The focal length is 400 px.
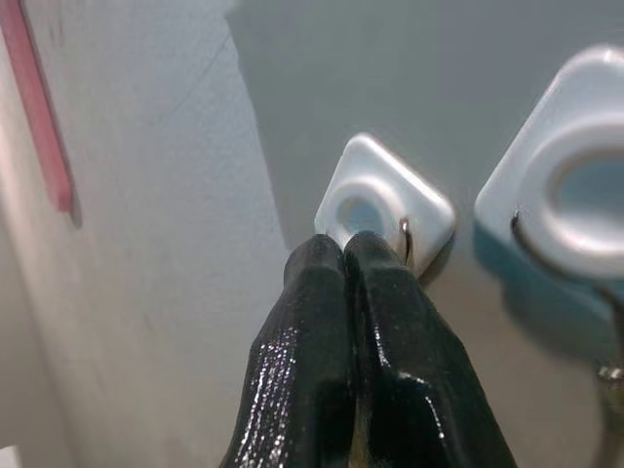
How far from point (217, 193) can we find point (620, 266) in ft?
0.571

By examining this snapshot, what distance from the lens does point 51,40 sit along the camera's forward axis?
0.361 m

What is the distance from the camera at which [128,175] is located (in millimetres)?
301

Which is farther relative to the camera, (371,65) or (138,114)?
(138,114)

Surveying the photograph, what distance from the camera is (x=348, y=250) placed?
100mm

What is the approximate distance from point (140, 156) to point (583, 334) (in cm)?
26.7

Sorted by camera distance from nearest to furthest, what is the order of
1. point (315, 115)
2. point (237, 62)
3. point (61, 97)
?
1. point (315, 115)
2. point (237, 62)
3. point (61, 97)

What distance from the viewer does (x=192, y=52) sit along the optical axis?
187 millimetres

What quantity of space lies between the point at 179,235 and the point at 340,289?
20.9 cm

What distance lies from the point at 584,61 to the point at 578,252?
1.42 inches

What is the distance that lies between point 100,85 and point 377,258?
29.1 centimetres

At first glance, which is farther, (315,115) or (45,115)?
(45,115)

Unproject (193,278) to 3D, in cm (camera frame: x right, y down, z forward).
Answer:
(-8.0, 3.2, 26.4)

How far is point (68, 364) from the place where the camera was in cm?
82.2

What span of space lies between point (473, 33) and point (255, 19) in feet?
0.284

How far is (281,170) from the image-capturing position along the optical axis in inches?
6.37

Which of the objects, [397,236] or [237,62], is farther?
[237,62]

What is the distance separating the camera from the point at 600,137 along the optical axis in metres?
0.073

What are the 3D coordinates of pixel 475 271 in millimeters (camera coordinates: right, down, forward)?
(44, 11, 105)

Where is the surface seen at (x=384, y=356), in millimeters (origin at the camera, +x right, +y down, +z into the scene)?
(11, 19, 60)

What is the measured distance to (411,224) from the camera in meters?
0.108

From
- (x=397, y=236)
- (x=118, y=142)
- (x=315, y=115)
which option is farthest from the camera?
(x=118, y=142)

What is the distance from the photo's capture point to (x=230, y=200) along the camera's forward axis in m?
0.200
